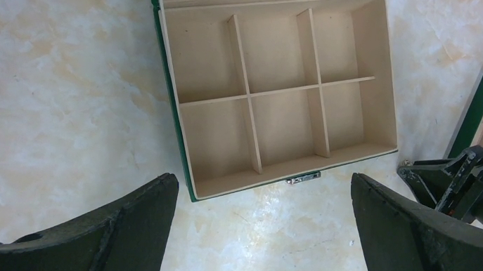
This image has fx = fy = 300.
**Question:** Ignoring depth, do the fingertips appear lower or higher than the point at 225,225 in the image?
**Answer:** Higher.

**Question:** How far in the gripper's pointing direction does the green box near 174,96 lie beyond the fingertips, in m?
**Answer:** 0.113 m.

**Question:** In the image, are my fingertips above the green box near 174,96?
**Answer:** No.

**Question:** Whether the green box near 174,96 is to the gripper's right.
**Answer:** No.

